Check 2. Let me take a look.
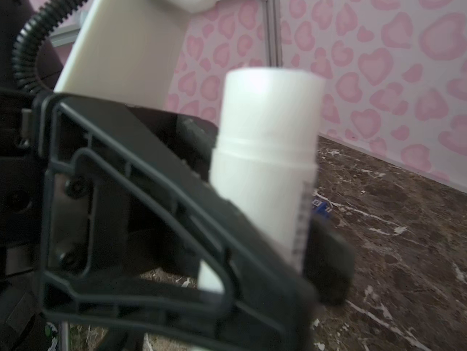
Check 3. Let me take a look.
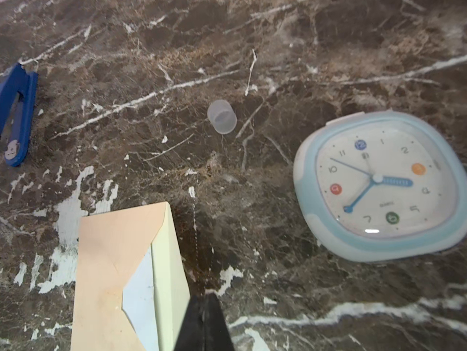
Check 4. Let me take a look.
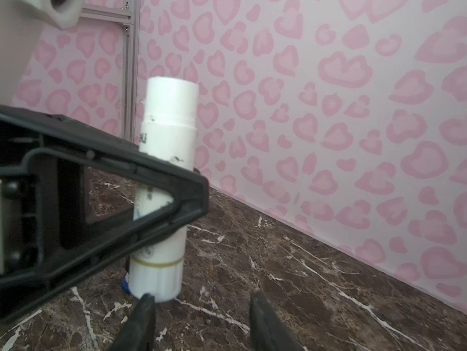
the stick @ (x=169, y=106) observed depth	102 mm
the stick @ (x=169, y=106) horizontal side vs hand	left
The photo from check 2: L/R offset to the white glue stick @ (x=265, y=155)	right by 15 mm
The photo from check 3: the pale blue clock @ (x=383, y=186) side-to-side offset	right by 128 mm
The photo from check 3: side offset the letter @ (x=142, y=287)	left by 54 mm
